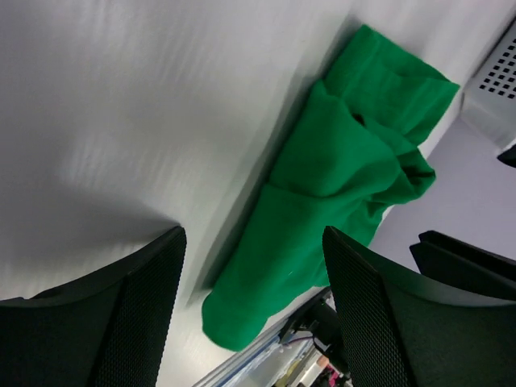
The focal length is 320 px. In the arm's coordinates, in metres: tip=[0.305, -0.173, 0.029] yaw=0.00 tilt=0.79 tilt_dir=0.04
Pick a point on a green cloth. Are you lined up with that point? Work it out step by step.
Green cloth: at (350, 161)
Where the gripper would land, going straight down: (218, 206)
Error right in the picture ~ 0.058 m
Error up in the picture ~ 0.016 m
Picture right, in the arm's axes = (cos(yaw), sin(yaw)) = (cos(0.00), sin(0.00)) = (1.000, 0.000)
Picture up, in the arm's axes = (-sin(yaw), cos(yaw)) = (0.000, 1.000)
Move = error right * picture right + error up * picture up = 0.058 * (1.000, 0.000) + 0.016 * (0.000, 1.000) = (0.058, 0.016) m
Goal = tip + move = (0.305, -0.173) + (0.058, 0.016) = (0.363, -0.157) m
Length of the move = sqrt(0.058**2 + 0.016**2) = 0.060 m
Lined up (within 0.02 m)? 0.060 >= 0.02, so no
